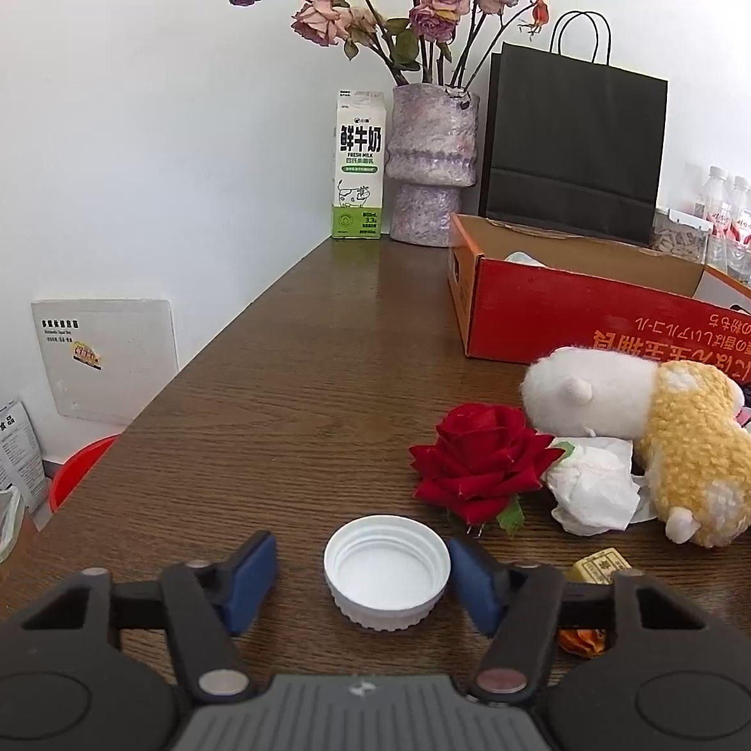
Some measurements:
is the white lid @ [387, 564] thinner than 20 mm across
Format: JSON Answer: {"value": false}
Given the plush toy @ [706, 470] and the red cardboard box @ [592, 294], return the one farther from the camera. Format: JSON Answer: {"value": "red cardboard box"}
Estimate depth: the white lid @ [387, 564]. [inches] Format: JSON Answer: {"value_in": 6.1}
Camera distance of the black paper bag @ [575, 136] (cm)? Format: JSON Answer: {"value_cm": 53.9}
